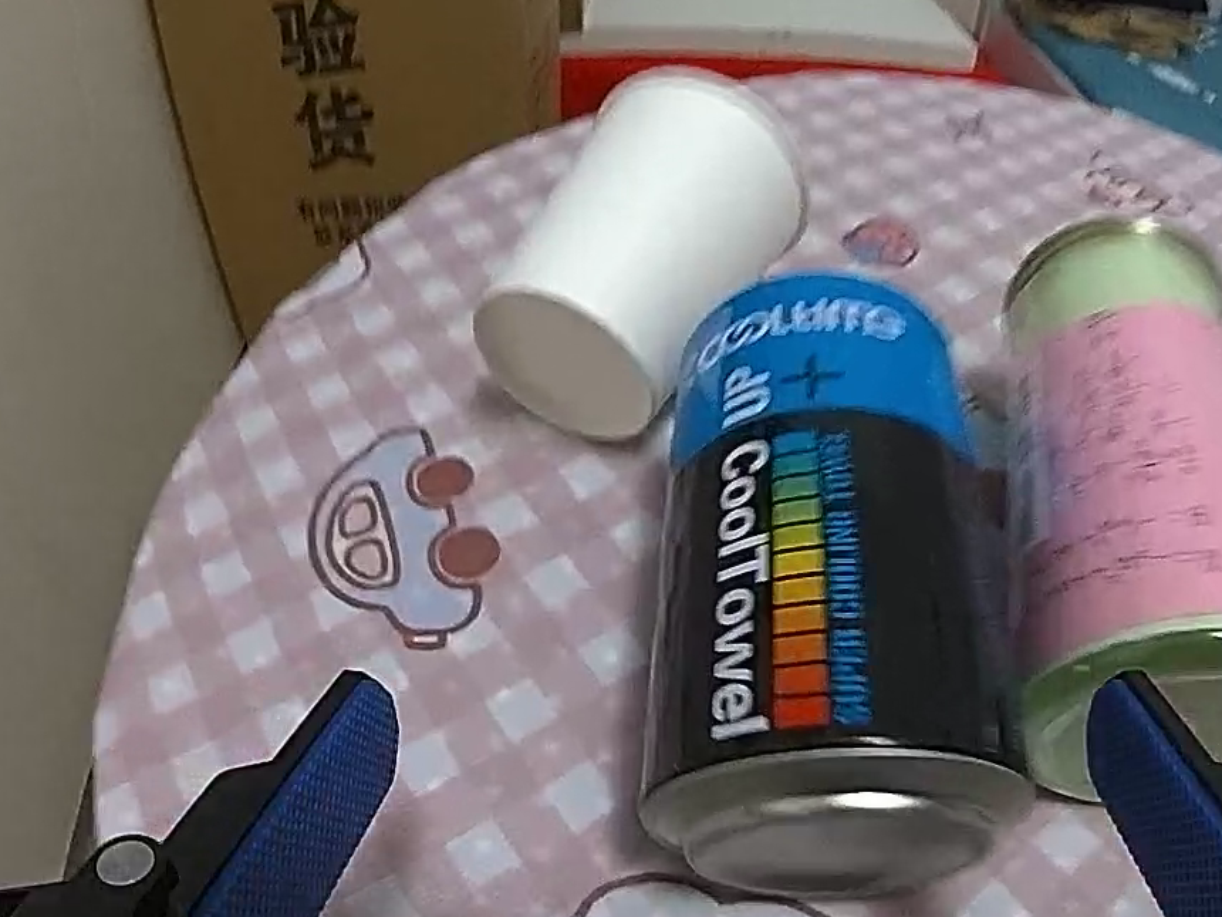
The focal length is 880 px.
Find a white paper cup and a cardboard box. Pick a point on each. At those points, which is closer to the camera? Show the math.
White paper cup: pixel (635, 258), depth ≈ 20.3 cm
Cardboard box: pixel (358, 30), depth ≈ 79.3 cm
Compare the depths: 20.3 < 79.3
Closer: white paper cup
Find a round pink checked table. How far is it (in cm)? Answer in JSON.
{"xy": [458, 883], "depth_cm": 14.6}
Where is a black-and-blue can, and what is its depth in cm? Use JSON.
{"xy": [820, 577], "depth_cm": 12.9}
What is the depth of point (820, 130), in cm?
36.3
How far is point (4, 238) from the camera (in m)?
0.566
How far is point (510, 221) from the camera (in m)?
0.301
